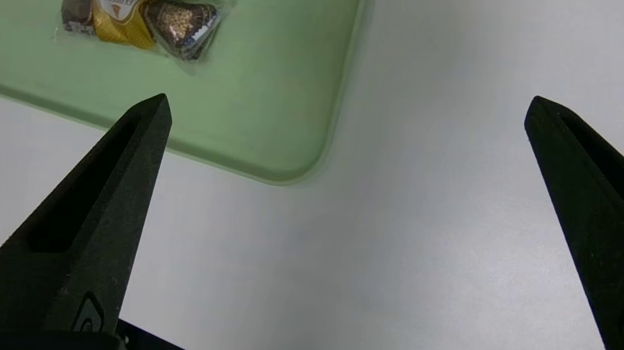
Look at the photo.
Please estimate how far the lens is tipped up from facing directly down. 19 degrees
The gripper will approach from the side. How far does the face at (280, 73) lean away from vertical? 90 degrees
